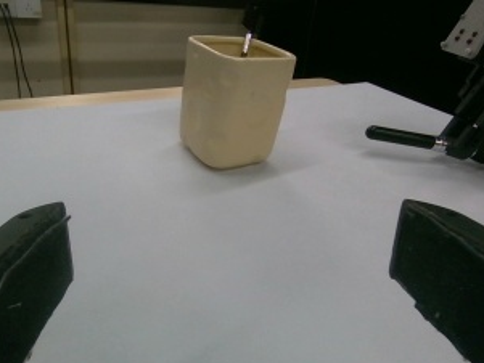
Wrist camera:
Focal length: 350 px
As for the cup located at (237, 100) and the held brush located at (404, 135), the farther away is the held brush.
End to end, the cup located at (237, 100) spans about 13.6 cm.
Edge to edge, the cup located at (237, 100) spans 9.6 cm.
